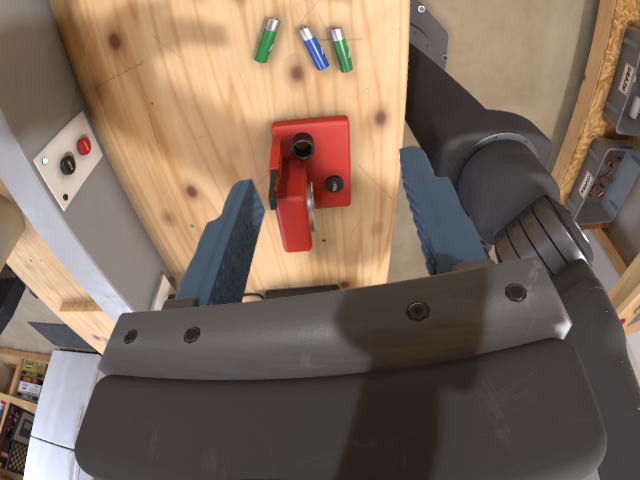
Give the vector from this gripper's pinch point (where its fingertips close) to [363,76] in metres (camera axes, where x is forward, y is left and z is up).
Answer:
(0.181, -0.044, 0.152)

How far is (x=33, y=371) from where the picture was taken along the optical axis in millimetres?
2955

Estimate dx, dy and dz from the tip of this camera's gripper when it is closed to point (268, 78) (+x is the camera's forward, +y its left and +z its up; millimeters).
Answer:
(177, 60, 148)

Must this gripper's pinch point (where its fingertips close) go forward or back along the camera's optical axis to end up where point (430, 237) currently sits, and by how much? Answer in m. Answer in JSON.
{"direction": "back", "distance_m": 0.058}

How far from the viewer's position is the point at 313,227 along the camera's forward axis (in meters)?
0.372

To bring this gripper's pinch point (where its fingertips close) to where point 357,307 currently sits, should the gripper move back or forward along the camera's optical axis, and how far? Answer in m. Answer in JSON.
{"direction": "back", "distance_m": 0.086}

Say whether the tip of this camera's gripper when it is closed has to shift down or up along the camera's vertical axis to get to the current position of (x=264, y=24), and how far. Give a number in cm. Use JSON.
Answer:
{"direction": "up", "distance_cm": 19.0}

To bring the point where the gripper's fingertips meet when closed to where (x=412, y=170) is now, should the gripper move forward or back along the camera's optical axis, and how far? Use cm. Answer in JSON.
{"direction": "back", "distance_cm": 2.9}

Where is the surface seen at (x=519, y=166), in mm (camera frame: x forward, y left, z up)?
(401, -280, 103)

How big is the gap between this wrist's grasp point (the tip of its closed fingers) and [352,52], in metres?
0.236

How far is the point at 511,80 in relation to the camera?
1.162 m

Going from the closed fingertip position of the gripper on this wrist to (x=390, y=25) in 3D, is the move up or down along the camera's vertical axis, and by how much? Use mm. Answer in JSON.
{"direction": "up", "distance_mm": 195}

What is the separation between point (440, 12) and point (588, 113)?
0.775 meters

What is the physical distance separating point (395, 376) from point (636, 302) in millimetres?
1515

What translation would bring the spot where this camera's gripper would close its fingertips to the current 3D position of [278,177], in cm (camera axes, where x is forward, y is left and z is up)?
(17.8, 4.6, 3.6)

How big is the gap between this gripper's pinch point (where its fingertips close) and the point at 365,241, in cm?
38.2

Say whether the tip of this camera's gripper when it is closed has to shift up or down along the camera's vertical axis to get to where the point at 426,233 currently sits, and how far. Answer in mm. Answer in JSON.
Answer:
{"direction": "down", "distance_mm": 26}

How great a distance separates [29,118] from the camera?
0.225m

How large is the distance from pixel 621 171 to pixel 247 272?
1.974 m

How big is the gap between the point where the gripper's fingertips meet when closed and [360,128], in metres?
0.256
